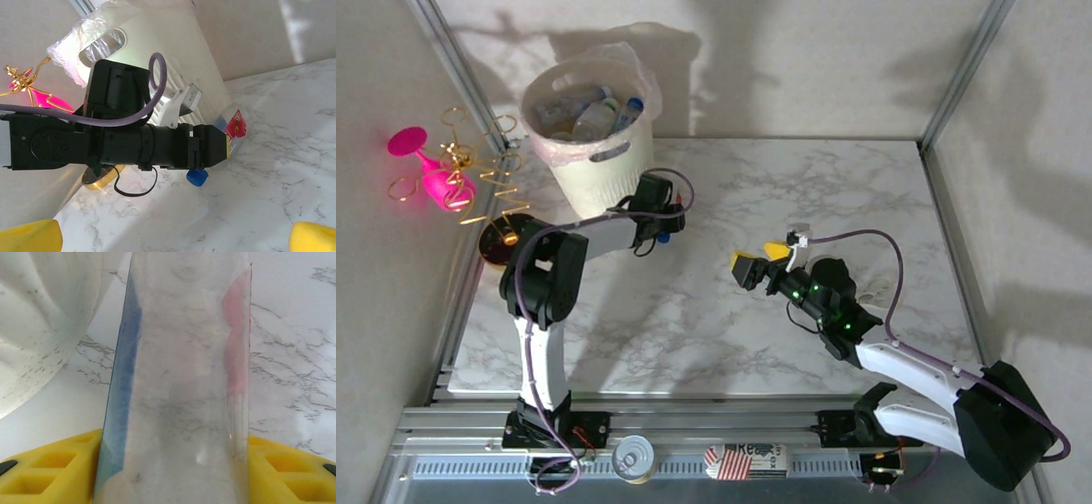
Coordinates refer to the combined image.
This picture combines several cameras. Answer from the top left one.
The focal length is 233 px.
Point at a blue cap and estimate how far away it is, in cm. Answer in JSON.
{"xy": [196, 177], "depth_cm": 34.6}
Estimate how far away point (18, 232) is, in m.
0.079
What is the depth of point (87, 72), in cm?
37.4
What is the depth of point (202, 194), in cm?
38.4
